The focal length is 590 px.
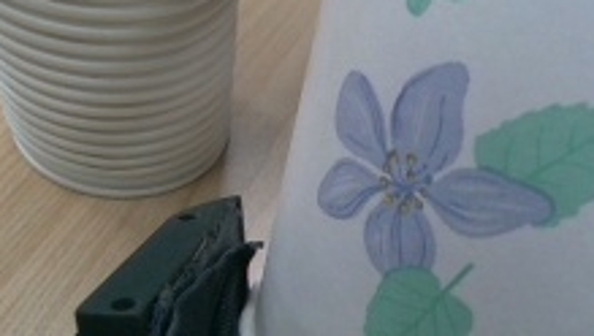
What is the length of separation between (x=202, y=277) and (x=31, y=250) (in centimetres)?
13.0

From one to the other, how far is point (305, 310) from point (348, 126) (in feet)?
0.081

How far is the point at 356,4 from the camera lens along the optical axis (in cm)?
6.3

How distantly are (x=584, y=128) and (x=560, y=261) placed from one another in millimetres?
14

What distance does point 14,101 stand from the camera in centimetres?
18.9

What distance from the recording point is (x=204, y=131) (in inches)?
8.02

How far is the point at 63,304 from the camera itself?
0.591 ft

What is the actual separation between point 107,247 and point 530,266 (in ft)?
0.526

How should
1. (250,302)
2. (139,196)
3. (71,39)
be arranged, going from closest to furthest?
(250,302)
(71,39)
(139,196)

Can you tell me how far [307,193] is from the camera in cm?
7.2

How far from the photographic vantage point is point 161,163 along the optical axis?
0.201 metres

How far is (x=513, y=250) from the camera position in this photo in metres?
0.057

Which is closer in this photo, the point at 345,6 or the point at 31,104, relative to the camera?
the point at 345,6

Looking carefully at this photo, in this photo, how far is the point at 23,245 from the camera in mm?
192

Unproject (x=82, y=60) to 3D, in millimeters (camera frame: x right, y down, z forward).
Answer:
(-54, -27, 166)

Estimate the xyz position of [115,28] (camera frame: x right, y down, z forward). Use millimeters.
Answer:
(-44, -34, 159)

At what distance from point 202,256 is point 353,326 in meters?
0.025

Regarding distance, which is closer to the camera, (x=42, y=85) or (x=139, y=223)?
(x=42, y=85)

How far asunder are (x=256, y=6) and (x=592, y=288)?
0.247 m

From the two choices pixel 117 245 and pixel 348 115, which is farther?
pixel 117 245

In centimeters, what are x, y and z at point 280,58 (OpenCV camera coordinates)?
(-0.6, -4.6, 26.3)

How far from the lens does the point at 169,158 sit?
200 mm

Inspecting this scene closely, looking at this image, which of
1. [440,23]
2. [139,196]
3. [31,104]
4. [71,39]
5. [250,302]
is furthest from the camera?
[139,196]
